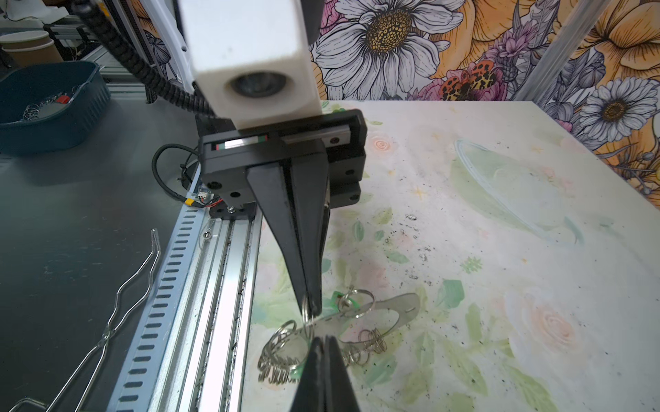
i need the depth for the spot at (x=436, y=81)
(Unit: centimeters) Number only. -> 64.0
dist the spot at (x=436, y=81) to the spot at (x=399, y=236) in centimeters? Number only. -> 50.9
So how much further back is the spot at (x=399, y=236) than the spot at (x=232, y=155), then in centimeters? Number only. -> 23.1
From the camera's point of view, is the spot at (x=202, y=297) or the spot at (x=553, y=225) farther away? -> spot at (x=553, y=225)
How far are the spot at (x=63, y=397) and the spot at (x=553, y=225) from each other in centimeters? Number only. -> 68.1
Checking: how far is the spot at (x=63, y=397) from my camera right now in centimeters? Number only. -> 23.1
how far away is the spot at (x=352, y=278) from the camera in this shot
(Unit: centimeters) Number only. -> 31.6
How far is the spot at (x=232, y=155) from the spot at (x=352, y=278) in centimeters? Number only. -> 23.7
